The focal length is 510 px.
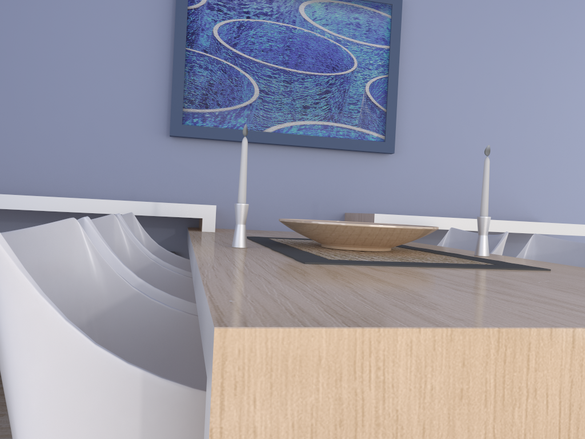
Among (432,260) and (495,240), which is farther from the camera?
(495,240)

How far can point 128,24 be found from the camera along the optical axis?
104 inches

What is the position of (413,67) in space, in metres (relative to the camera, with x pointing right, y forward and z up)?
(0.71, 2.99, 0.90)

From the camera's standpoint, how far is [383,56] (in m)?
2.87

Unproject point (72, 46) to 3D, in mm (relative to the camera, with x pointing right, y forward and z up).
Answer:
(-1125, 2587, 886)

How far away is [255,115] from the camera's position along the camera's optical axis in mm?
2727

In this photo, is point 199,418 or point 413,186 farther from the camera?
point 413,186

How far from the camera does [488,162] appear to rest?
5.17 ft

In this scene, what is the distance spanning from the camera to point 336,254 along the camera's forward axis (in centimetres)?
132

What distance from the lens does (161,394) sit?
23.3 inches

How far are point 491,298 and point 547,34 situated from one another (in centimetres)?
308

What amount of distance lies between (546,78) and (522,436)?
10.5 feet

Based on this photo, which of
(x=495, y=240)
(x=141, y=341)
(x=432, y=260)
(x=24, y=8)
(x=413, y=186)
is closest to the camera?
(x=141, y=341)

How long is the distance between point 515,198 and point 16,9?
2.97 m

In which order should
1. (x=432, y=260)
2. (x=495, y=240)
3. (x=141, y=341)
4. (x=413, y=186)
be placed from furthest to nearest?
(x=413, y=186)
(x=495, y=240)
(x=432, y=260)
(x=141, y=341)

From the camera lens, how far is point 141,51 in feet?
8.73

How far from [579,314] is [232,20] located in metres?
2.47

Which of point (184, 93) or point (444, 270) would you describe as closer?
point (444, 270)

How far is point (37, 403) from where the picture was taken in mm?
568

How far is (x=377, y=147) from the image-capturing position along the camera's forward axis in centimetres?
287

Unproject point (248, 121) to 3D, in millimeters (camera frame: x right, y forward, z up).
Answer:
(-238, 2718, 526)

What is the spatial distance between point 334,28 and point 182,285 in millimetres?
1850

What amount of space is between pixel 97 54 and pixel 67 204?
904 mm
